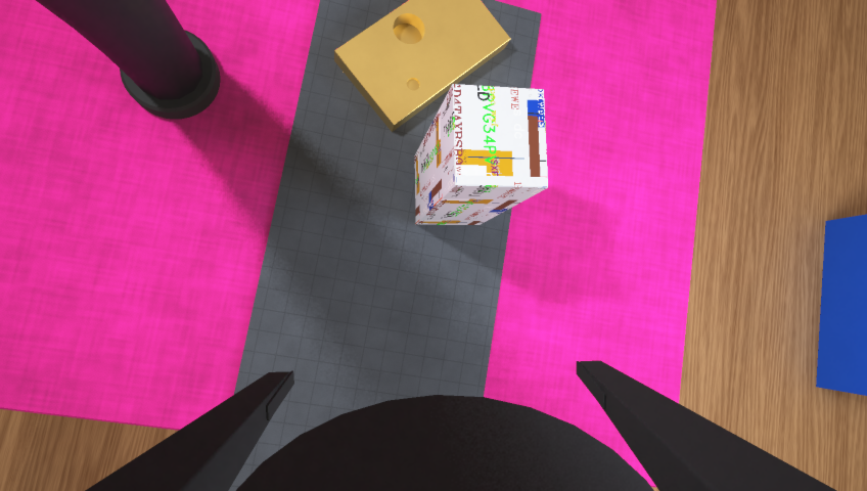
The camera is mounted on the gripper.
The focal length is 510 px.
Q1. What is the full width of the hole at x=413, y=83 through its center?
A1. Around 15 millimetres

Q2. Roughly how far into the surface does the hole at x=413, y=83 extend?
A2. Around 5 millimetres

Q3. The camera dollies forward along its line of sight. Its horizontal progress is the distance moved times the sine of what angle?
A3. Around 12 degrees

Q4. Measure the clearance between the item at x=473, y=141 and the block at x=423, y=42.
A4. Around 36 millimetres

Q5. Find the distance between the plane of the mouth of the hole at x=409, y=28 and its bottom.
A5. Around 21 millimetres

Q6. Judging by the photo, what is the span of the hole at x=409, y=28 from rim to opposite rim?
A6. Around 35 millimetres

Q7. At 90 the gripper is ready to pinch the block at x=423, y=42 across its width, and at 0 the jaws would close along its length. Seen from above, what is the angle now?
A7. Around 38 degrees

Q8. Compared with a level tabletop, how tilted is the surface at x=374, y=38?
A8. Around 0 degrees

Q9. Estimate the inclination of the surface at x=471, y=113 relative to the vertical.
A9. Around 90 degrees

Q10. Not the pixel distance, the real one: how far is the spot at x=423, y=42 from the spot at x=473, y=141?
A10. Around 237 millimetres

